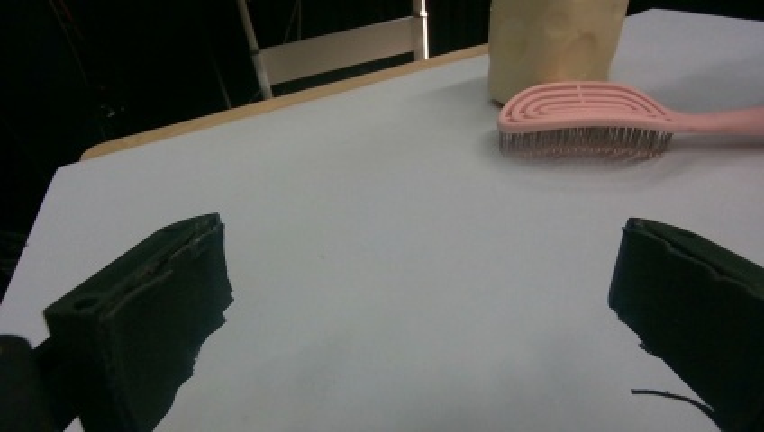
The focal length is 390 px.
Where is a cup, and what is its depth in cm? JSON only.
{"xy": [552, 36], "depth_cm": 28.6}
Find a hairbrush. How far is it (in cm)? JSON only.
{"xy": [573, 117], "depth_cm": 26.0}
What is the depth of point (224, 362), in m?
0.175
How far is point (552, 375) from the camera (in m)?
0.157
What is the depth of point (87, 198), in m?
0.303
